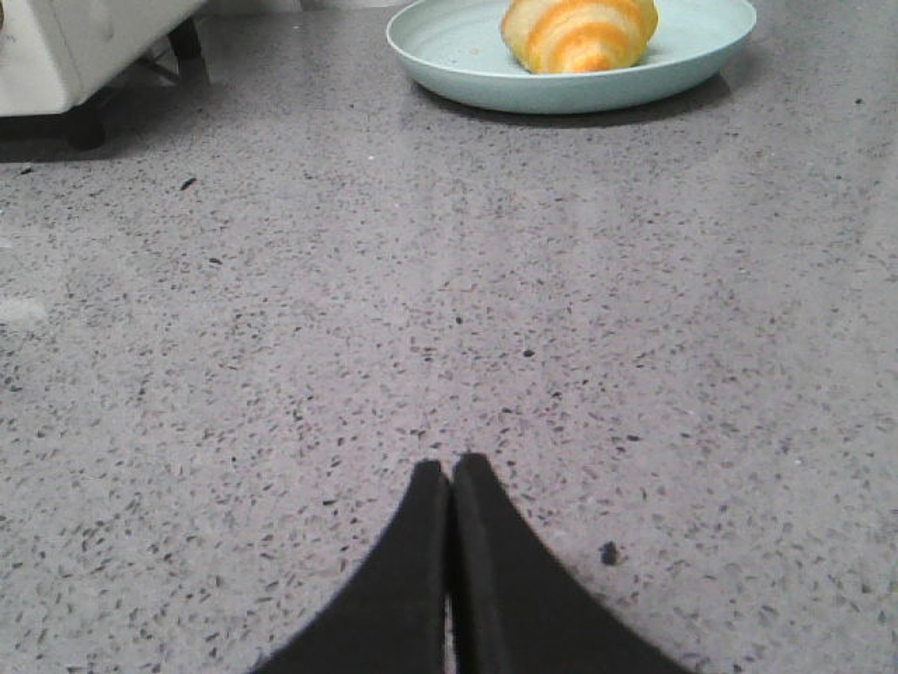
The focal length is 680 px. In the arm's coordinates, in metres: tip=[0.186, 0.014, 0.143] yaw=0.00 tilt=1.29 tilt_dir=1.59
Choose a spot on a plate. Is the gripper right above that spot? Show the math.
Plate: at (463, 56)
Where the gripper would land: (477, 638)
Error right in the image ≈ 0.011 m, ignoring height (the point only appears left of the landing spot because of the viewpoint)
Error up in the image ≈ 0.365 m
Image right, in the arm's axes = (cos(yaw), sin(yaw)) = (cos(0.00), sin(0.00)) = (1.000, 0.000)
Image up, in the arm's axes = (-sin(yaw), cos(yaw)) = (0.000, 1.000)
Move = error right × image right + error up × image up = 0.011 × (1.000, 0.000) + 0.365 × (0.000, 1.000) = (0.011, 0.365) m
New position = tip + move = (0.186, 0.014) + (0.011, 0.365) = (0.197, 0.379) m
Distance to move = √(0.011² + 0.365²) = 0.365 m
Lined up (within 0.02 m)? 0.365 ≥ 0.02, so no
